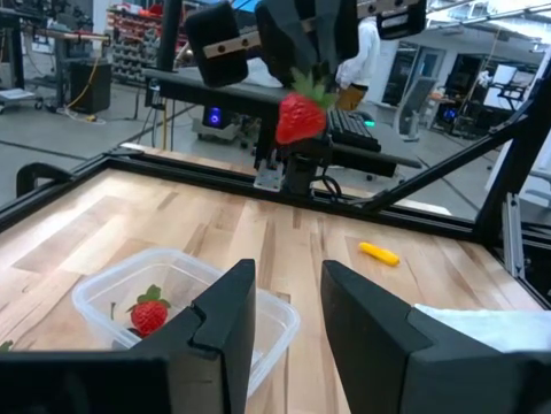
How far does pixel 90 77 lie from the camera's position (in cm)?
336.2

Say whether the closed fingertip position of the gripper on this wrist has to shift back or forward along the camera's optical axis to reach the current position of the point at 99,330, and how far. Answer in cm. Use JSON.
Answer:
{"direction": "forward", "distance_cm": 16.2}

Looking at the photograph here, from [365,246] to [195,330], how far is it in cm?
55.5

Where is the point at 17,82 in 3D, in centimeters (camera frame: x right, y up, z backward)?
(-245.0, 118.3, -337.9)

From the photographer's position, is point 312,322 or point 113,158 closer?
point 312,322

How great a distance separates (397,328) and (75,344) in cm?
32.5

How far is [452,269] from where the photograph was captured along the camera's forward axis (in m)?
0.609

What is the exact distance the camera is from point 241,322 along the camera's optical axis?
2.91 inches

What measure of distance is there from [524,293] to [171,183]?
1.982 ft

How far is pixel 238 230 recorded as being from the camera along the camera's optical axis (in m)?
0.565

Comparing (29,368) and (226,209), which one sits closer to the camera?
(29,368)

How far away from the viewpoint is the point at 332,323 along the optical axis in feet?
0.306

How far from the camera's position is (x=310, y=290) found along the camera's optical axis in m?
0.469

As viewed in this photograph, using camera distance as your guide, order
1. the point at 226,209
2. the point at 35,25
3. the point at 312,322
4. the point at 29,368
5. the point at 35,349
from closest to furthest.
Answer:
the point at 29,368, the point at 35,349, the point at 312,322, the point at 226,209, the point at 35,25

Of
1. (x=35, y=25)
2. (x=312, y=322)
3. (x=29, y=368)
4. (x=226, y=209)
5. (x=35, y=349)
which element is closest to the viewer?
(x=29, y=368)

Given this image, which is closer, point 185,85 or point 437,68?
point 185,85

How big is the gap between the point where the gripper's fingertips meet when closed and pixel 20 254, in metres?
0.406

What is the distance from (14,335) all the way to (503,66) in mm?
4864

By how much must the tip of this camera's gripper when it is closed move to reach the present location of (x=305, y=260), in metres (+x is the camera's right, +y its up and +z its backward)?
(0.038, -0.055, -0.418)

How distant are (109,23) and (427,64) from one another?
336.5 centimetres

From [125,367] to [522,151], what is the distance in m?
0.741

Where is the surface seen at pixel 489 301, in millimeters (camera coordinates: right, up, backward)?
(305, -135, -542)

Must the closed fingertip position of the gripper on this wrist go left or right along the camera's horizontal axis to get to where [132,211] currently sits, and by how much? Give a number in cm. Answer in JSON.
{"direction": "left", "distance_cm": 21.8}

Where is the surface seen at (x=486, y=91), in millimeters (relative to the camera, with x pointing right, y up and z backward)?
(2278, 1251, -4138)

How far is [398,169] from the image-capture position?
884mm

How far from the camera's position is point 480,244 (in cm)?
73.1

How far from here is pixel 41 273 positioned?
376 millimetres
